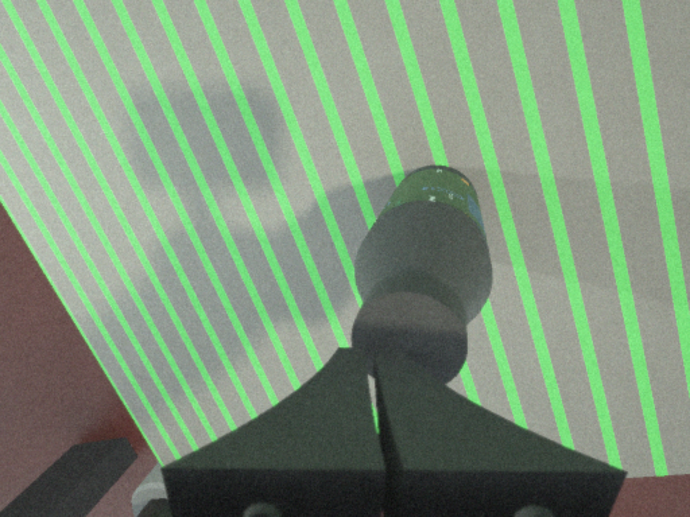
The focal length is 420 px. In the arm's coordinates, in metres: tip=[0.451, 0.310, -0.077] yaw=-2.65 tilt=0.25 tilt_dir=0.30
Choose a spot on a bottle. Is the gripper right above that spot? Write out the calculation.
Bottle: pixel (423, 249)
Going straight down, the gripper lands at: (370, 352)
Gap right in the picture ~ 0.010 m
Gap up in the picture ~ 0.021 m
Picture right, in the arm's axes = (cos(yaw), sin(yaw)) = (cos(-2.65), sin(-2.65)) = (-0.882, -0.472)
Picture up, in the arm's axes = (-sin(yaw), cos(yaw)) = (0.472, -0.882)
Move = gap right * picture right + gap up * picture up = 0.010 * (-0.882, -0.472) + 0.021 * (0.472, -0.882) = (0.001, -0.023) m
Target = tip + move = (0.451, 0.310) + (0.001, -0.023) = (0.452, 0.287) m
Distance to move = sqrt(0.001**2 + (-0.023)**2) = 0.023 m
Lined up (within 0.02 m)? 0.023 >= 0.02, so no
